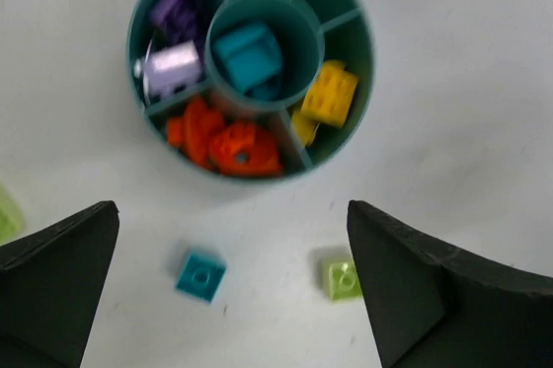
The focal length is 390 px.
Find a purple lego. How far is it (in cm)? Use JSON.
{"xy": [170, 68], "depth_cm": 22.2}
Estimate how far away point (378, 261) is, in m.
0.115
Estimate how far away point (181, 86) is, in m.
0.230
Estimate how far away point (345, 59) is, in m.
0.264
